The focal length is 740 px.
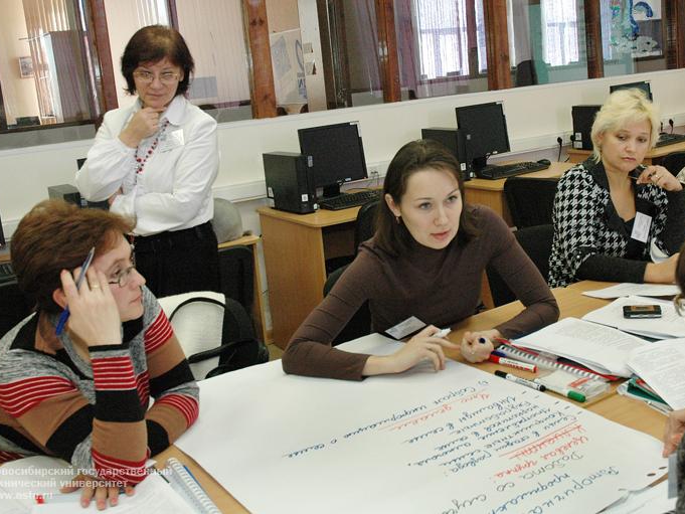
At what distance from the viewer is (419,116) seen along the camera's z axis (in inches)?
205

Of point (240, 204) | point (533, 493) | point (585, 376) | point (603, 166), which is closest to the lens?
point (533, 493)

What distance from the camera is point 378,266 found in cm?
202

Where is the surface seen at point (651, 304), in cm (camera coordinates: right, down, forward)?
(84, 13, 198)

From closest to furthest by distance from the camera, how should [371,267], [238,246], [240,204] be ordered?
[371,267]
[238,246]
[240,204]

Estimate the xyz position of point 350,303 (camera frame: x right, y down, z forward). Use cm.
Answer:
(2, 12, 195)

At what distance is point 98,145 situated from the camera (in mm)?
2689

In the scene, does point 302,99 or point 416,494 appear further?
point 302,99

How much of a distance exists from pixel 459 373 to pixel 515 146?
422 cm

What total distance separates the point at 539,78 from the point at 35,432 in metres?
5.35

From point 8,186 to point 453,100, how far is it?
3036mm

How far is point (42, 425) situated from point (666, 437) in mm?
1125

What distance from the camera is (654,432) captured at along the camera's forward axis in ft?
4.46

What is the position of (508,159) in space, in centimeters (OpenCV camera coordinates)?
(128, -75, 567)

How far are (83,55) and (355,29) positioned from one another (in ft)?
6.19

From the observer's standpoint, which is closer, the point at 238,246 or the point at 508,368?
the point at 508,368

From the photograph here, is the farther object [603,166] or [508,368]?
[603,166]

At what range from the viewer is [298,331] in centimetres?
187

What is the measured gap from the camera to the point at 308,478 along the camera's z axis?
1.30 meters

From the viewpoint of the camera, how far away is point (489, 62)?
18.7 feet

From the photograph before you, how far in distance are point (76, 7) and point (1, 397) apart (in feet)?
11.0

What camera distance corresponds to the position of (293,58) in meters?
4.94

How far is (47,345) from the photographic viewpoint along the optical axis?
57.0 inches
